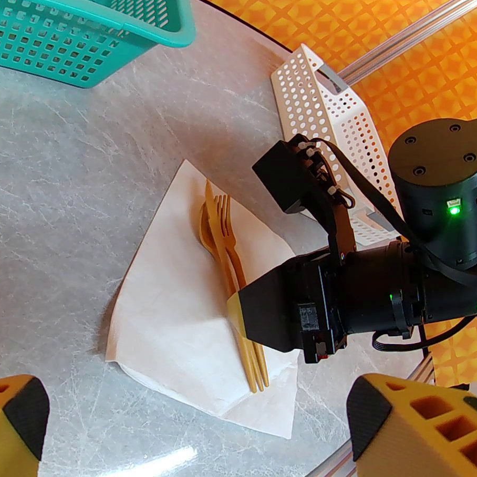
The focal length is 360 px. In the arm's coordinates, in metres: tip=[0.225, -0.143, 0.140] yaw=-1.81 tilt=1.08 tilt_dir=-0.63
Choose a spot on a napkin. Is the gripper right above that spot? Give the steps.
Napkin: at (171, 339)
Going straight down, the gripper lands at: (44, 378)
Gap right in the image ≈ 0.093 m
Gap up in the image ≈ 0.036 m
Image right, in the arm's axes = (cos(yaw), sin(yaw)) = (cos(-1.81), sin(-1.81)) = (-0.237, -0.972)
Image up, in the arm's axes = (-sin(yaw), cos(yaw)) = (0.972, -0.237)
Move = gap right × image right + gap up × image up = 0.093 × (-0.237, -0.972) + 0.036 × (0.972, -0.237) = (0.013, -0.099) m
New position = tip + move = (0.225, -0.143) + (0.013, -0.099) = (0.238, -0.242) m
Distance to move = √(0.013² + (-0.099)²) = 0.100 m
Lined up (within 0.02 m)? 0.100 ≥ 0.02, so no
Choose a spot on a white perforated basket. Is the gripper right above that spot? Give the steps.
White perforated basket: at (315, 102)
Going straight down, the gripper lands at: (44, 378)
Gap right in the image ≈ 0.273 m
Gap up in the image ≈ 0.335 m
Image right, in the arm's axes = (cos(yaw), sin(yaw)) = (cos(-1.81), sin(-1.81)) = (-0.237, -0.972)
Image up, in the arm's axes = (-sin(yaw), cos(yaw)) = (0.972, -0.237)
Move = gap right × image right + gap up × image up = 0.273 × (-0.237, -0.972) + 0.335 × (0.972, -0.237) = (0.261, -0.345) m
New position = tip + move = (0.225, -0.143) + (0.261, -0.345) = (0.486, -0.488) m
Distance to move = √(0.261² + (-0.345)²) = 0.433 m
Lined up (within 0.02 m)? 0.433 ≥ 0.02, so no
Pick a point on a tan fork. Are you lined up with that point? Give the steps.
Tan fork: at (222, 201)
Going straight down, the gripper lands at: (44, 378)
Gap right in the image ≈ 0.145 m
Gap up in the image ≈ 0.166 m
Image right, in the arm's axes = (cos(yaw), sin(yaw)) = (cos(-1.81), sin(-1.81)) = (-0.237, -0.972)
Image up, in the arm's axes = (-sin(yaw), cos(yaw)) = (0.972, -0.237)
Move = gap right × image right + gap up × image up = 0.145 × (-0.237, -0.972) + 0.166 × (0.972, -0.237) = (0.127, -0.180) m
New position = tip + move = (0.225, -0.143) + (0.127, -0.180) = (0.352, -0.323) m
Distance to move = √(0.127² + (-0.180)²) = 0.220 m
Lined up (within 0.02 m)? 0.220 ≥ 0.02, so no
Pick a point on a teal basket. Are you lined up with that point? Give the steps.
Teal basket: at (66, 10)
Going straight down, the gripper lands at: (44, 378)
Gap right in the image ≈ -0.055 m (measured parallel to the ground, though from here the point appears right of the landing spot)
Gap up in the image ≈ 0.189 m
Image right, in the arm's axes = (cos(yaw), sin(yaw)) = (cos(-1.81), sin(-1.81)) = (-0.237, -0.972)
Image up, in the arm's axes = (-sin(yaw), cos(yaw)) = (0.972, -0.237)
Move = gap right × image right + gap up × image up = -0.055 × (-0.237, -0.972) + 0.189 × (0.972, -0.237) = (0.197, 0.009) m
New position = tip + move = (0.225, -0.143) + (0.197, 0.009) = (0.422, -0.134) m
Distance to move = √(0.197² + 0.009²) = 0.197 m
Lined up (within 0.02 m)? 0.197 ≥ 0.02, so no
